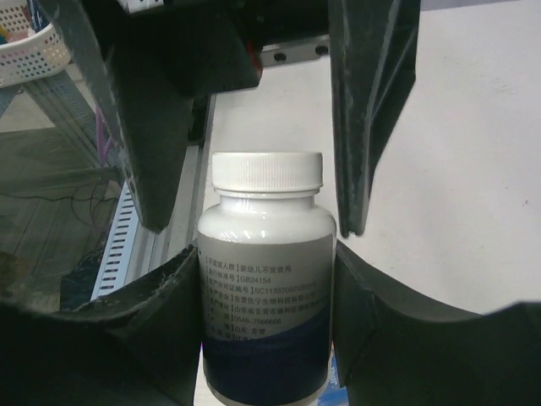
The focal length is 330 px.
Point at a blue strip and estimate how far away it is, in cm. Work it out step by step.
Pixel: (281, 368)
Edge pixels: (208, 381), (329, 349)
Size in the image = √((329 - 208)² + (381 - 349)²) = 125 px
Actual size ≈ 4.2 cm
Depth = focal length · actual size / size in the image = 330 · 4.2 / 125 = 11.1 cm
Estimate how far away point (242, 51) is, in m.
0.146
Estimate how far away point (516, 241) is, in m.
0.375
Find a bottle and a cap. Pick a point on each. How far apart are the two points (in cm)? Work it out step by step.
Bottle: pixel (267, 241), depth ≈ 9.6 cm
Cap: pixel (256, 172), depth ≈ 10.0 cm
Gap across the image ≈ 2.1 cm
Depth gap = 10.0 - 9.6 = 0.4 cm
Distance = √(gap across the image² + depth gap²) = √(2.1² + 0.4²) = 2.1 cm
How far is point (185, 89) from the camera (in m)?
0.167
